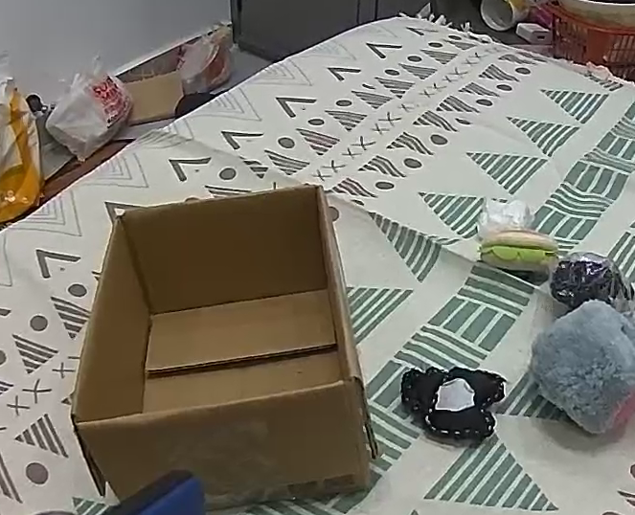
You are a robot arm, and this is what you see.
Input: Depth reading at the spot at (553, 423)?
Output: 43.8 centimetres
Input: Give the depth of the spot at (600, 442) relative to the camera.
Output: 42.3 centimetres
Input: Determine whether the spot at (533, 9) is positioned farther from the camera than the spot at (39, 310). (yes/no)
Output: Yes
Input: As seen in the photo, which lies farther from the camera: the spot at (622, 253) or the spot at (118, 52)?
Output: The spot at (118, 52)
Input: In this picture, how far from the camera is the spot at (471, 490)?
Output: 40.4 centimetres
